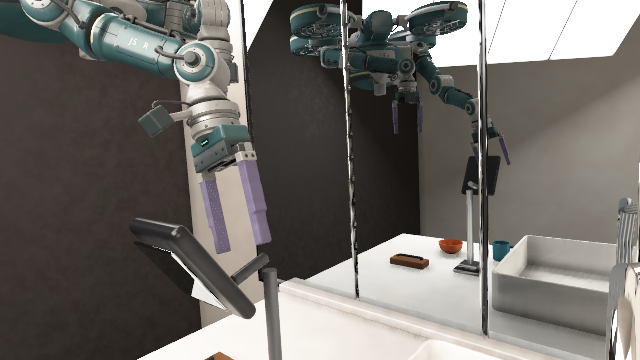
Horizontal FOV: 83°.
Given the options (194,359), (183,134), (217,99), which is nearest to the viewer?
(217,99)

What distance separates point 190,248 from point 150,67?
24.6 centimetres

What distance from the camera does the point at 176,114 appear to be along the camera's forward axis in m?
0.42

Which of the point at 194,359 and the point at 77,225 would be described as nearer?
the point at 194,359

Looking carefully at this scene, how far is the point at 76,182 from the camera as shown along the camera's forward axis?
4.873 feet

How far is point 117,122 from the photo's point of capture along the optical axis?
1599mm

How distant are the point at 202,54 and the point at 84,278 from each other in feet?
4.82

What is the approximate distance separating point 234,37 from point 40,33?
88.7 cm

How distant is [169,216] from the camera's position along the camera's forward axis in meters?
1.79

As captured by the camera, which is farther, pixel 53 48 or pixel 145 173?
pixel 145 173

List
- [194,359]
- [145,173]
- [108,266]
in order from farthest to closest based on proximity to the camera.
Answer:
[145,173] → [108,266] → [194,359]

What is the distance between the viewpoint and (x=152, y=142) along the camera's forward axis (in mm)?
1719

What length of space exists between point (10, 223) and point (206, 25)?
1205 millimetres

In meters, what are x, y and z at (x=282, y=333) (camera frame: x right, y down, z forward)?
(-0.099, 0.407, 0.962)

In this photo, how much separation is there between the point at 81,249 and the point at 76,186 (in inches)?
10.33

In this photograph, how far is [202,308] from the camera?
1918 millimetres

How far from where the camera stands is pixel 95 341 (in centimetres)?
155.3

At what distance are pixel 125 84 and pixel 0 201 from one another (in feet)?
2.16

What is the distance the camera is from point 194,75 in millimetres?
450

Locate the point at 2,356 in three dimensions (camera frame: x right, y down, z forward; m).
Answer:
(-1.155, 0.642, 1.320)

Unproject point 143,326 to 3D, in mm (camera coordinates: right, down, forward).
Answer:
(-830, 689, 1707)

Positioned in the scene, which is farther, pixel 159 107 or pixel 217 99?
pixel 217 99

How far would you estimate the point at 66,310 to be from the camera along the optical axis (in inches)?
57.84
